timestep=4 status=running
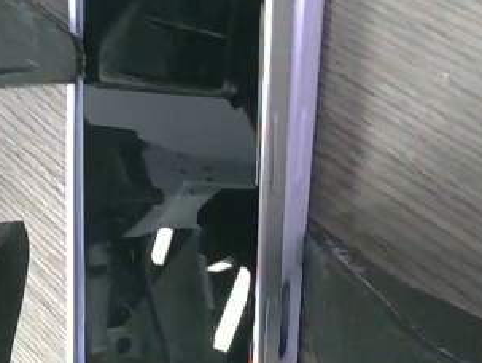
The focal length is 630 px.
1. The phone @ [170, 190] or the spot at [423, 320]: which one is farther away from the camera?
The phone @ [170, 190]
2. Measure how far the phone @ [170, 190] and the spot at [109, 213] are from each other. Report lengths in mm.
About 25 millimeters
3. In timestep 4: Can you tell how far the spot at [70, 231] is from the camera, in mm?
About 182 millimeters
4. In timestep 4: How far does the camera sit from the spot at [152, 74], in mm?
About 156 millimeters
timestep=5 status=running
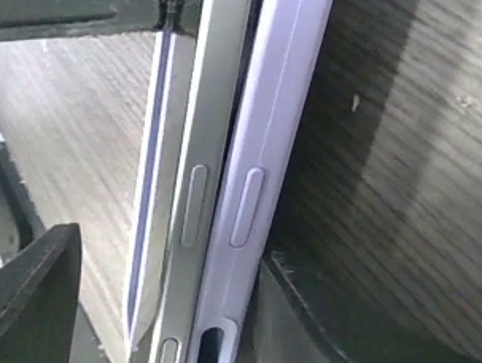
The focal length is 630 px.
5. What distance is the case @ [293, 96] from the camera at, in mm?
About 114 millimeters
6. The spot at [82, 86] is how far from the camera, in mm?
About 253 millimeters
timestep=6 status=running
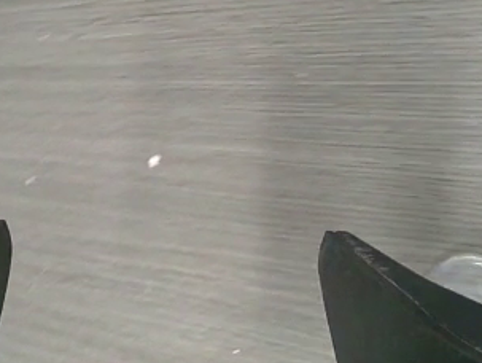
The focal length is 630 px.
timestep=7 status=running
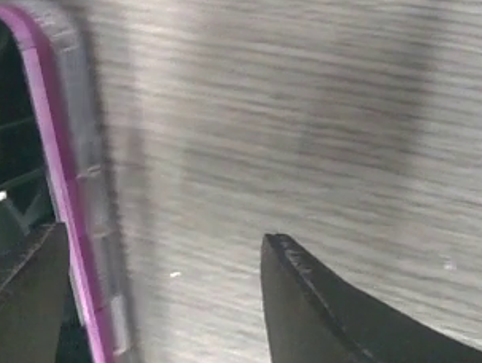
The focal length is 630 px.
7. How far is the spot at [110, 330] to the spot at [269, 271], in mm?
About 65 millimeters
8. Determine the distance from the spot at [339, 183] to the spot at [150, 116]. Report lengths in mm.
About 54 millimeters
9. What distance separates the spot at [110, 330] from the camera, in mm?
About 184 millimeters
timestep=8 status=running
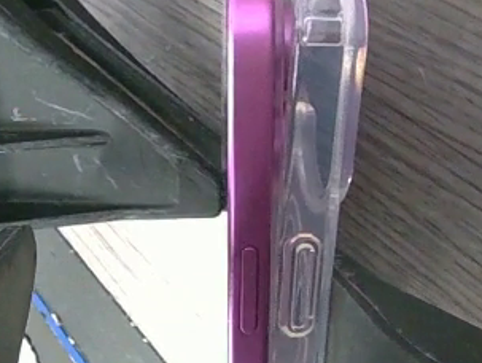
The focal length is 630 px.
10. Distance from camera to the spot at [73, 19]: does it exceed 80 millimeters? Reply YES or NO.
YES
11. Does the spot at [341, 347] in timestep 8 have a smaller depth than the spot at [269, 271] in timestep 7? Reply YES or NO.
YES
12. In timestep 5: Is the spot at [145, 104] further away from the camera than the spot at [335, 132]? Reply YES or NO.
YES
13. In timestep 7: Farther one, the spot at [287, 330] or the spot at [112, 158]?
The spot at [112, 158]
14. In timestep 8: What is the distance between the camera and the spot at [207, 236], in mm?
About 212 millimeters
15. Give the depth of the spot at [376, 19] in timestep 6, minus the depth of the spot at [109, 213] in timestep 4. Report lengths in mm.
84 millimeters
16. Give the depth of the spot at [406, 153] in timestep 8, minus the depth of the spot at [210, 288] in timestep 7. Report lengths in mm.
-37 millimeters
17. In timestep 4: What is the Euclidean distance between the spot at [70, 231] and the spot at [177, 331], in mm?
About 47 millimeters
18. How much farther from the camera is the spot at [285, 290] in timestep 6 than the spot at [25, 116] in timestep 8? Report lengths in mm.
114 millimeters
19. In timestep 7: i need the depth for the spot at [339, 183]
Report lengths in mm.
About 162 millimeters
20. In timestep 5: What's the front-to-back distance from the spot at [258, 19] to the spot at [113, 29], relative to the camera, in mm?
About 54 millimeters
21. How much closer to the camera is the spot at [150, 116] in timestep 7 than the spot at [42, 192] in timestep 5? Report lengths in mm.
147 millimeters
